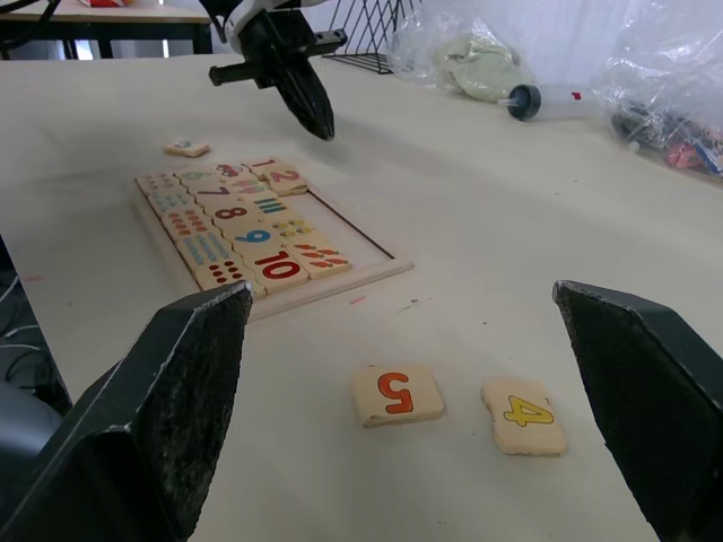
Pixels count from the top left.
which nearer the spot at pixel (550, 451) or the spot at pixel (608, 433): spot at pixel (608, 433)
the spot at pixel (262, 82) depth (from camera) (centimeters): 39.5
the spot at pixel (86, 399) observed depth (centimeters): 6.0
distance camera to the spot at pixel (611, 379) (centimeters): 8.0
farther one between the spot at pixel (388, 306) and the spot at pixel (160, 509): spot at pixel (388, 306)
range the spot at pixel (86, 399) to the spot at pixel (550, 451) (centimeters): 16.1
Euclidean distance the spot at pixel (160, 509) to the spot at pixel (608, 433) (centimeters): 7.7
